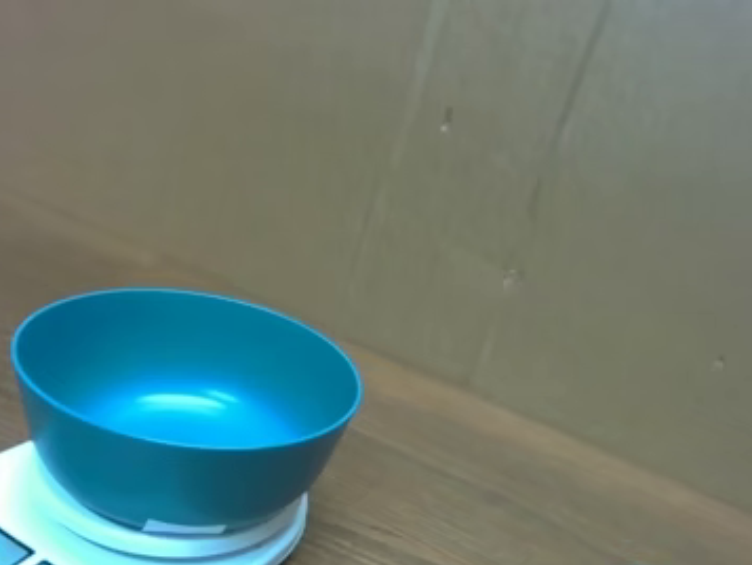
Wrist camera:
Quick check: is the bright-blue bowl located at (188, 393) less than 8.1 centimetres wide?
no

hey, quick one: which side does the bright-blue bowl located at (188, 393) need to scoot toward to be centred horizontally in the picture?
right

